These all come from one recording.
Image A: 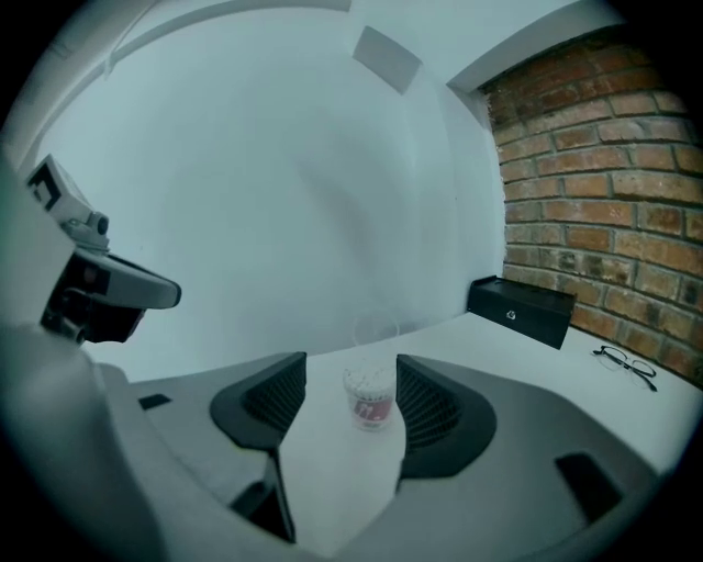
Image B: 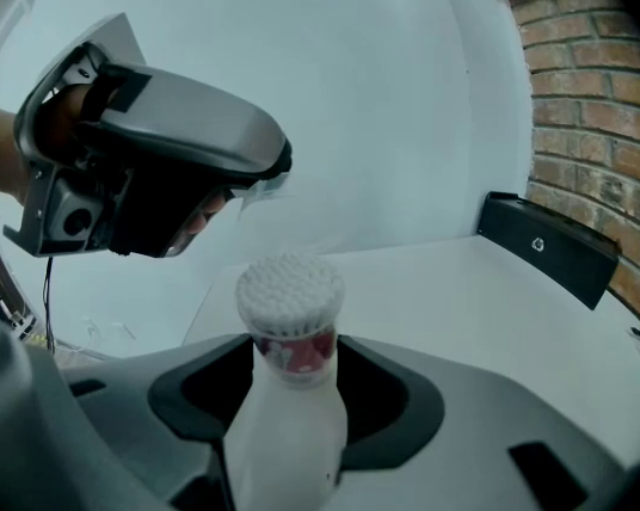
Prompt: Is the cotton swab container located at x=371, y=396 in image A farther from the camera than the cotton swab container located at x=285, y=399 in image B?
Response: yes

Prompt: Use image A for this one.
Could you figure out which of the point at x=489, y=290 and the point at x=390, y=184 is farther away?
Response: the point at x=390, y=184

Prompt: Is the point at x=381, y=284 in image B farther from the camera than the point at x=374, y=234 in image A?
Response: no

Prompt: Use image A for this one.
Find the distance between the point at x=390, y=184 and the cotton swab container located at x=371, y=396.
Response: 49 centimeters

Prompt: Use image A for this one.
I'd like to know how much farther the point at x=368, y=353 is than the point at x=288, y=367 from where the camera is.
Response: 21 centimeters

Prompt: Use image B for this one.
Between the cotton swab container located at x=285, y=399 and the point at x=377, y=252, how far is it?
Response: 22 centimeters

